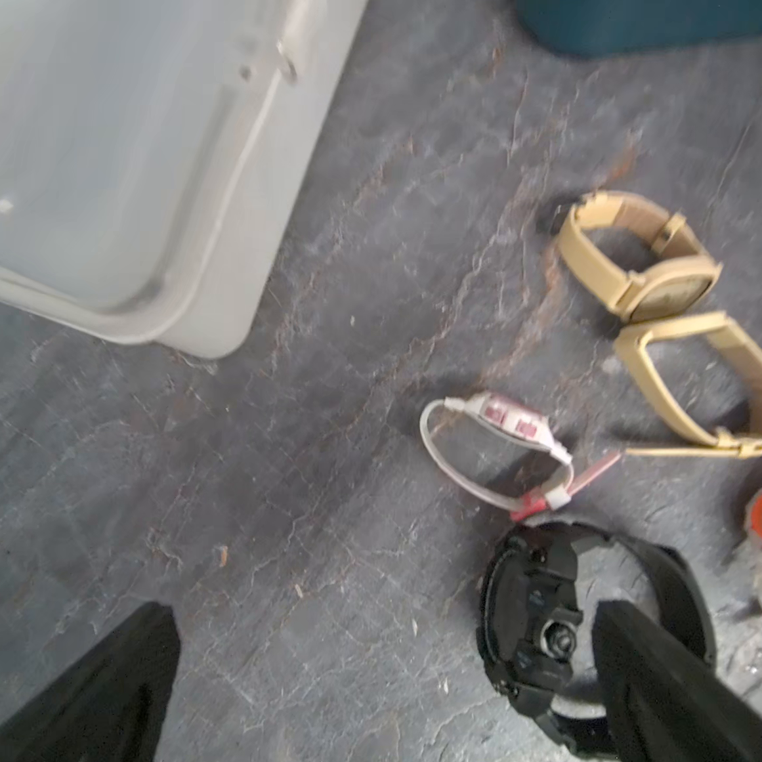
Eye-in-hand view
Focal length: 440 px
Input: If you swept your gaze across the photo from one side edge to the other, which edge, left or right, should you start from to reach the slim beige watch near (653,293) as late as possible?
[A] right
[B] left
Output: B
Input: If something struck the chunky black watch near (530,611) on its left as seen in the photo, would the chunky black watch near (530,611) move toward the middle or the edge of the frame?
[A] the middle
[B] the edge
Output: B
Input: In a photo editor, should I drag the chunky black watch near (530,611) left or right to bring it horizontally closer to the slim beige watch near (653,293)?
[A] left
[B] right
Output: B
